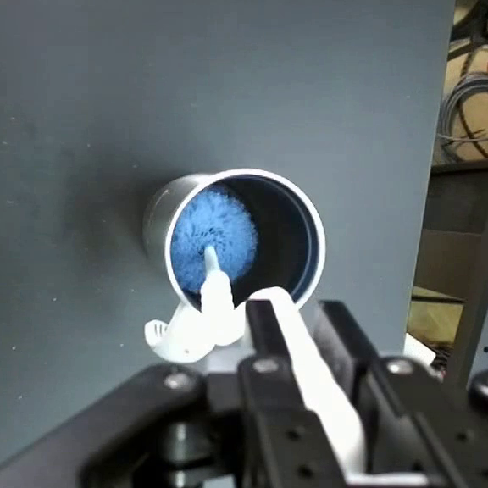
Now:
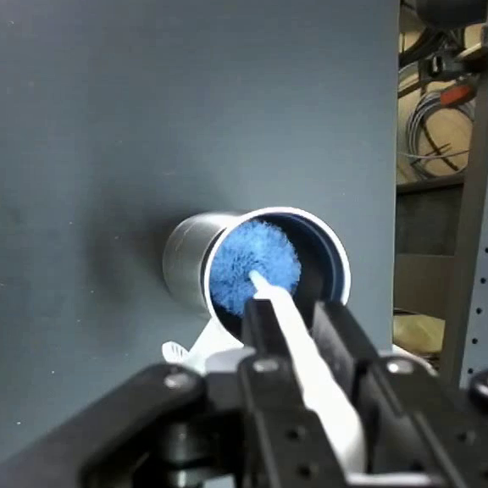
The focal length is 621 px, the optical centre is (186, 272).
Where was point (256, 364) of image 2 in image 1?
on the gripper
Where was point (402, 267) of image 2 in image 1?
[426, 243]
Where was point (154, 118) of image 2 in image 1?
[187, 44]
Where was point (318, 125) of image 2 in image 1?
[359, 72]
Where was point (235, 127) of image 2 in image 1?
[272, 64]
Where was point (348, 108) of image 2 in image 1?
[394, 56]
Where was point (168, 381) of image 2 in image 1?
on the gripper
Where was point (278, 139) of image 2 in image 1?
[315, 82]
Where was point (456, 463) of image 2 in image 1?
on the gripper
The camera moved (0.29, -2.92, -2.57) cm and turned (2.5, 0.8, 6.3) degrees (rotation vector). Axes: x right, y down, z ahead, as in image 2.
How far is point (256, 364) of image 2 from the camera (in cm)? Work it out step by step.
In image 1: it moves with the camera, so can't triangulate
Depth by eye ~ 12.8 cm
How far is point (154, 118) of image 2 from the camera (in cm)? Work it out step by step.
In image 1: (187, 44)
Lens distortion: small
Without the rotation = (187, 44) rotated by (-2.5, -0.8, -6.3) degrees = (155, 76)
Shift in y = 76 - 118 = -42 px
Pixels from centre = 76 - 272 = -196 px
Depth = (focal length * move down - pixels from centre * move ahead) / shift = (621 * (-2.92) - (-196) * (-2.57)) / (-42) = (-1813.32 - 503.72) / (-42) = -2317.04 / (-42) = 55.2 cm
